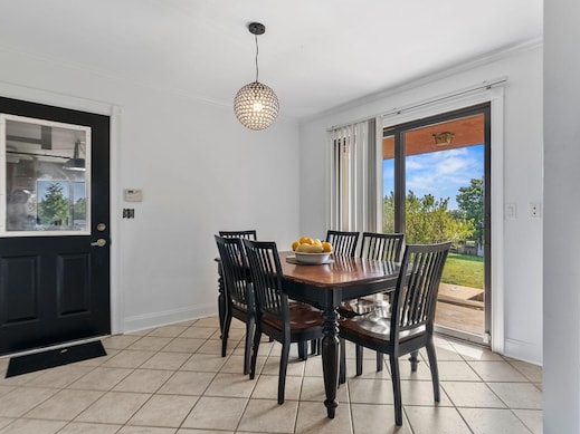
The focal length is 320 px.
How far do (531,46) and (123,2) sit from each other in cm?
291

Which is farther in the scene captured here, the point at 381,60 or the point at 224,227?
the point at 224,227

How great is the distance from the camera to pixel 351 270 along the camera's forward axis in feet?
6.93

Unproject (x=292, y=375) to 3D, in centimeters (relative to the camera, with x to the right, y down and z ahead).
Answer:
(2, 114, 230)

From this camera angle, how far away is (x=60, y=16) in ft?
7.27

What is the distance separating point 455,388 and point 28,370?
3029mm

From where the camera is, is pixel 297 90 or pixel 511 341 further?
pixel 297 90

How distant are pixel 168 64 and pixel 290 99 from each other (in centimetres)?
140

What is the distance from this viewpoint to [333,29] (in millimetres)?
2318

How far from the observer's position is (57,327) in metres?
2.86

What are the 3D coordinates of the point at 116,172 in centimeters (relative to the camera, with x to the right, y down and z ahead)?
(-168, -43, 316)

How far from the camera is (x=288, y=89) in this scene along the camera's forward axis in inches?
137

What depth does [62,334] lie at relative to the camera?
2.88 metres

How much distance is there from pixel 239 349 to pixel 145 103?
2601 mm

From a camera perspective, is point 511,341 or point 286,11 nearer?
point 286,11

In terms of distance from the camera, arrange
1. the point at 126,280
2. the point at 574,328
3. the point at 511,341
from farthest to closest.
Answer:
the point at 126,280, the point at 511,341, the point at 574,328

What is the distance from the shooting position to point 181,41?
252 centimetres

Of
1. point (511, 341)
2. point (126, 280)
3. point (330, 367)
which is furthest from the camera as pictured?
point (126, 280)

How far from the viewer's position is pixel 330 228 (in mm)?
4108

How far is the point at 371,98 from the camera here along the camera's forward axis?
361 centimetres

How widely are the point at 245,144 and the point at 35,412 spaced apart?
3141 millimetres

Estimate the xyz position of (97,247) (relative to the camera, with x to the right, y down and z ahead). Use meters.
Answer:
(-1.81, 0.29, 3.07)

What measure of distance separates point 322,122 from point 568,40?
3.09 meters
